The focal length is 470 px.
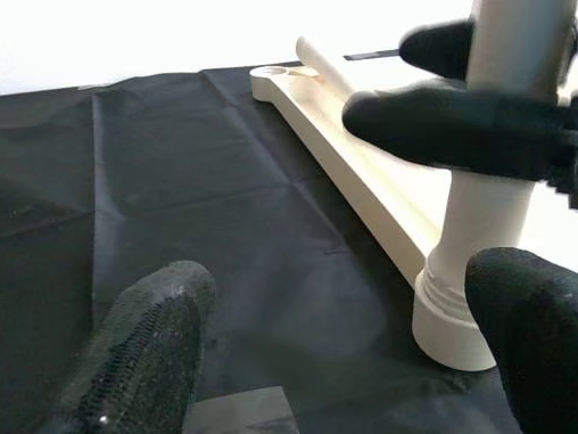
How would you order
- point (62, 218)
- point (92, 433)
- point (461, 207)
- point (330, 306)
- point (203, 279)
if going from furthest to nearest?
point (62, 218) → point (330, 306) → point (461, 207) → point (203, 279) → point (92, 433)

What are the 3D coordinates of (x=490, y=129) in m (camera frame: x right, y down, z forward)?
(0.060, -0.026, 0.134)

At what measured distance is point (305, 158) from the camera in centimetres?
44.0

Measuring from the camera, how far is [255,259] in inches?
12.47

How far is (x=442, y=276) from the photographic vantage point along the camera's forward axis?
0.213m

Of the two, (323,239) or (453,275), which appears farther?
(323,239)

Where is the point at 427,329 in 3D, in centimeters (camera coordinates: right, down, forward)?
(7.0, 5.8, 23.1)

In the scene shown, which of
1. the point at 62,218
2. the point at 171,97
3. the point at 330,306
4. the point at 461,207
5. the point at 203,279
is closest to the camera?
the point at 203,279

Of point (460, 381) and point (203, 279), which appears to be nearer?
point (203, 279)

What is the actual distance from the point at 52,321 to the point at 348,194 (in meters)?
0.219

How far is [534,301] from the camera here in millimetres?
73

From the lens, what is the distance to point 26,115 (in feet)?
1.868

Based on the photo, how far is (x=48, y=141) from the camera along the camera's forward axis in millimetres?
503

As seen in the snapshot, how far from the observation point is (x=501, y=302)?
83mm

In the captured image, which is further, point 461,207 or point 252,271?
point 252,271

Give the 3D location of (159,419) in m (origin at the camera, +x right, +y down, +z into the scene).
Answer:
(-0.019, 0.030, 0.069)

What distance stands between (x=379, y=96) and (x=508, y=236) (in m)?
0.087

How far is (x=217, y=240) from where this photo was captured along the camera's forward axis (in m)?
0.337

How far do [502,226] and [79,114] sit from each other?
523 millimetres

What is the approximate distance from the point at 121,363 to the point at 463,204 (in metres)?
0.162

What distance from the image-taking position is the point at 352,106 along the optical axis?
0.158 meters

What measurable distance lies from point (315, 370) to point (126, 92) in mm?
506

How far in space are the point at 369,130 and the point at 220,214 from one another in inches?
9.01
